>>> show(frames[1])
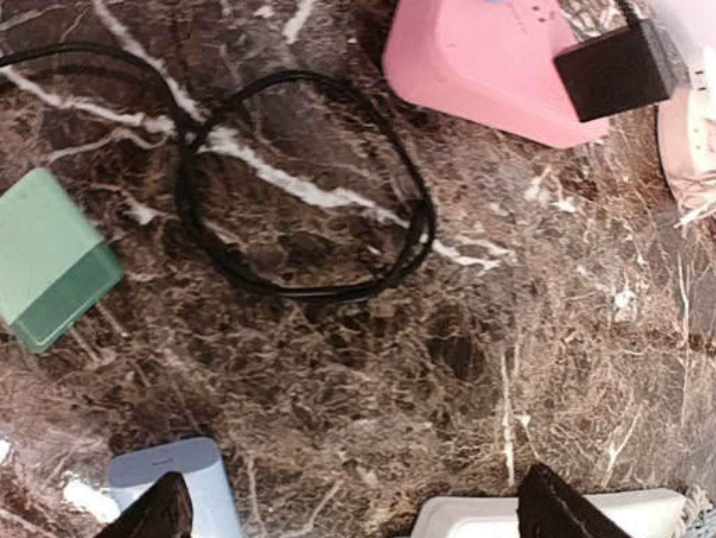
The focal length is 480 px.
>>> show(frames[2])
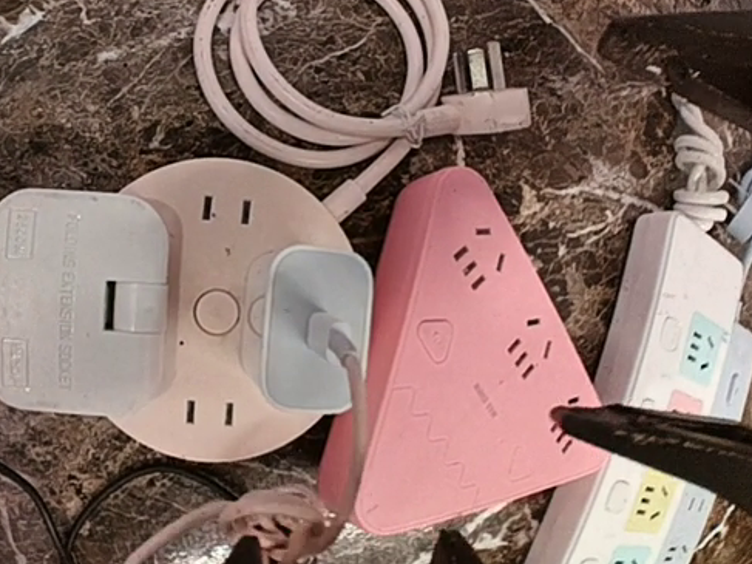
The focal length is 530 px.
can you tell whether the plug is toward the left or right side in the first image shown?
left

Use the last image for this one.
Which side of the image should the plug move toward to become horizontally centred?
left

